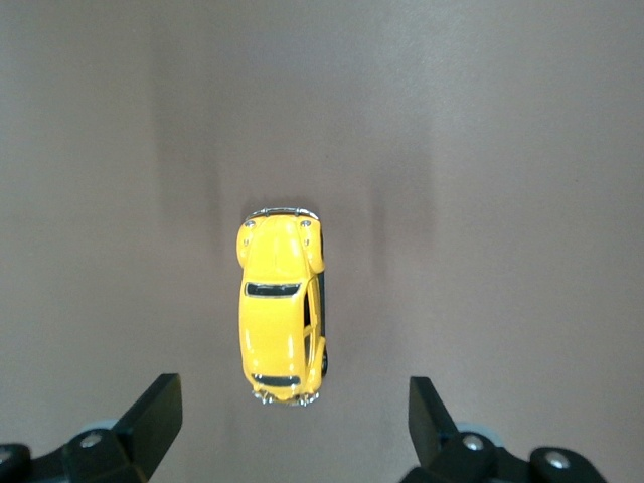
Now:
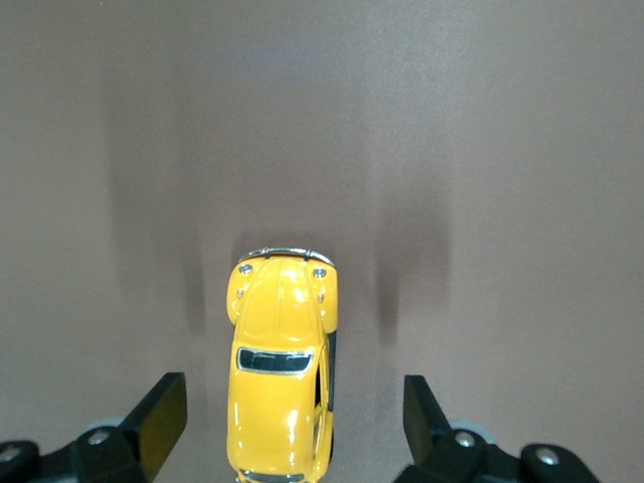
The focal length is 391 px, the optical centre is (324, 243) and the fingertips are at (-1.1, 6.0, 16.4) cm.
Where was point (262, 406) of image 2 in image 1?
[264, 323]
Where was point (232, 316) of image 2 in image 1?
[241, 260]
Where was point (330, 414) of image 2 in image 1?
[322, 337]
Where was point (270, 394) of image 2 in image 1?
[269, 314]
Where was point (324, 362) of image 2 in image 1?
[312, 293]
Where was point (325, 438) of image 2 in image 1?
[317, 353]
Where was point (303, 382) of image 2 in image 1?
[293, 303]
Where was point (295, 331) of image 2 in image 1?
[287, 268]
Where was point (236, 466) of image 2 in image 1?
[249, 374]
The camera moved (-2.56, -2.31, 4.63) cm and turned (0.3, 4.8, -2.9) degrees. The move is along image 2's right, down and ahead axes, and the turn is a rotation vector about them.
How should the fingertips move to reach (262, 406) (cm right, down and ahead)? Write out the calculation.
In image 1: (264, 323)
Lens distortion: small
Corrected for the turn = (264, 323) rotated by (-0.3, -4.8, 2.9) degrees = (226, 322)
Parallax in y = 322 - 406 = -84 px
Pixels from centre = 322 - 243 = 79 px
Depth = (focal length * move down - pixels from centre * move ahead) / parallax = (391 * (-2.31) - 79 * 4.63) / (-84) = (-903.21 - 365.77) / (-84) = -1268.98 / (-84) = 15.1 cm
Right of the camera = (x - centre x) * depth / focal length = (262 - 324) * 15.1 / 391 = -2.4 cm
Down from the camera = (y - centre y) * depth / focal length = (406 - 243) * 15.1 / 391 = 6.3 cm
Offset = (right, down, depth) - fingertips = (-2.4, 6.3, 15.1) - (-1.1, 6.0, 16.4) = (-1.3, 0.3, -1.3) cm
Between the fingers? yes
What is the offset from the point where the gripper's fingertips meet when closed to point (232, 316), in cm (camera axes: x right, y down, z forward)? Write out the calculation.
In image 1: (241, 260)
Lens distortion: small
Corrected for the turn = (241, 260) rotated by (-0.3, -4.8, 2.9) degrees = (205, 257)
Parallax in y = 257 - 316 = -59 px
Pixels from centre = 257 - 243 = 14 px
Depth = (focal length * move down - pixels from centre * move ahead) / parallax = (391 * (-2.31) - 14 * 4.63) / (-59) = (-903.21 - 64.82) / (-59) = -968.03 / (-59) = 16.4 cm
Right of the camera = (x - centre x) * depth / focal length = (232 - 324) * 16.4 / 391 = -3.9 cm
Down from the camera = (y - centre y) * depth / focal length = (316 - 243) * 16.4 / 391 = 3.1 cm
Offset = (right, down, depth) - fingertips = (-3.9, 3.1, 16.4) - (-1.1, 6.0, 16.4) = (-2.8, -2.9, 0.0) cm
Between the fingers? no
